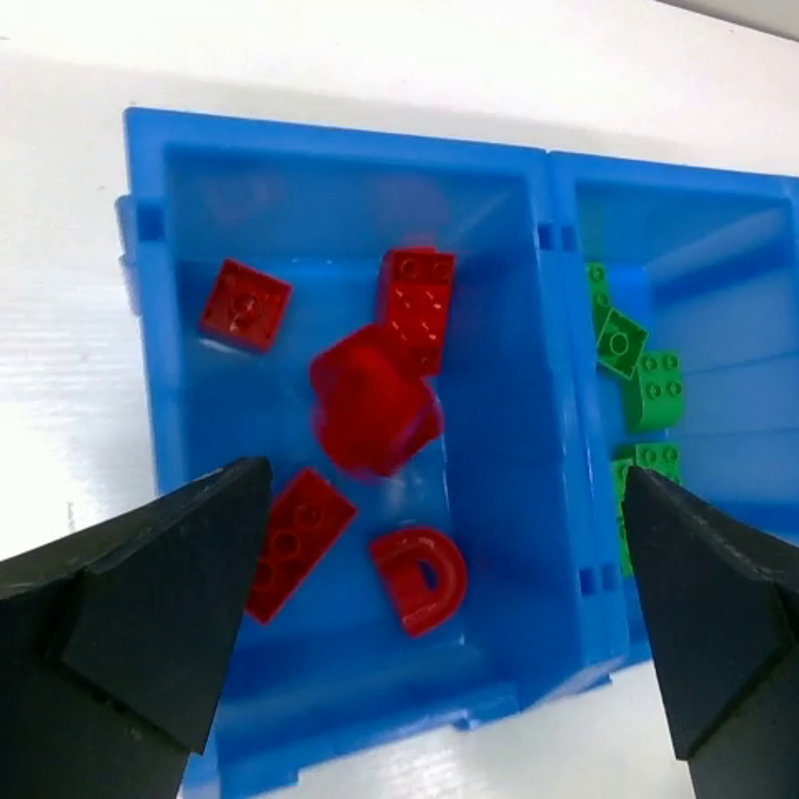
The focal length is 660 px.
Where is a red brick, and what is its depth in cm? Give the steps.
Location: (373, 403)
Edge pixels: (343, 339), (399, 469)
Span in the image = sqrt((399 - 343)^2 + (469 - 339)^2) = 142 px
Actual span: about 6.1 cm
Depth = focal length * actual span / span in the image = 660 * 6.1 / 142 = 28.4 cm
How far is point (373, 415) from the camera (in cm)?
27.3
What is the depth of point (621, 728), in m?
0.38
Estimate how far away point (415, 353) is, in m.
0.32
